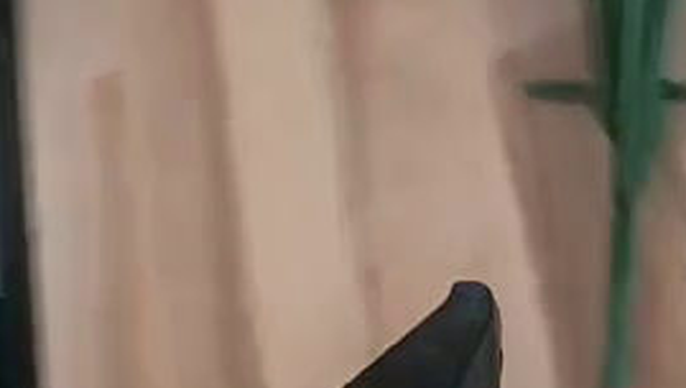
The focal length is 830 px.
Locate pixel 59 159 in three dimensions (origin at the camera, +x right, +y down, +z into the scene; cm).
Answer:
(-9.4, -1.2, 31.4)

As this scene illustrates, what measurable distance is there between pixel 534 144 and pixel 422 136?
33 millimetres

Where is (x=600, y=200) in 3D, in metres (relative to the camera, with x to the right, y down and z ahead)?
(0.059, 0.002, 0.182)

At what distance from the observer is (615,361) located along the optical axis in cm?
17.6

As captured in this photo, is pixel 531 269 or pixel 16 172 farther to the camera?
pixel 16 172

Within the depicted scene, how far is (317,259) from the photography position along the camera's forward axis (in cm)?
23.5

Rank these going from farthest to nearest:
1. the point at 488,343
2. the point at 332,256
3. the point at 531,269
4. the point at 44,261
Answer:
1. the point at 44,261
2. the point at 332,256
3. the point at 531,269
4. the point at 488,343

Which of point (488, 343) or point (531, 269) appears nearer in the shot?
point (488, 343)

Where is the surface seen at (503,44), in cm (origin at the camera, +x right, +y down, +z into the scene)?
(4.0, -3.8, 20.4)

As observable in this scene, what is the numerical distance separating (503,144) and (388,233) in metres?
0.04

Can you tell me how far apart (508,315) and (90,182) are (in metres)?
0.17

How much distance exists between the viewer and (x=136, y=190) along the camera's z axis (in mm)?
287

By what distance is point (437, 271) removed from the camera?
0.686ft

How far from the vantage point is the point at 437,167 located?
213mm

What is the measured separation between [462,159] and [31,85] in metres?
0.19

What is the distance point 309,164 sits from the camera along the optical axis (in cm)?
24.1

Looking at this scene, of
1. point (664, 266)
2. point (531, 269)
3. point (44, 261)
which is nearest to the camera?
point (664, 266)

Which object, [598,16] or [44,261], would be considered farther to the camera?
[44,261]

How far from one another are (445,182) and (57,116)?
0.17m

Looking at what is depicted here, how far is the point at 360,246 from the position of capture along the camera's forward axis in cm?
22.6

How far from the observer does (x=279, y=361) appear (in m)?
0.24

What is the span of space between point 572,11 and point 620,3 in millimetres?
19

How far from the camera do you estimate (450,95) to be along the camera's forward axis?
0.699ft
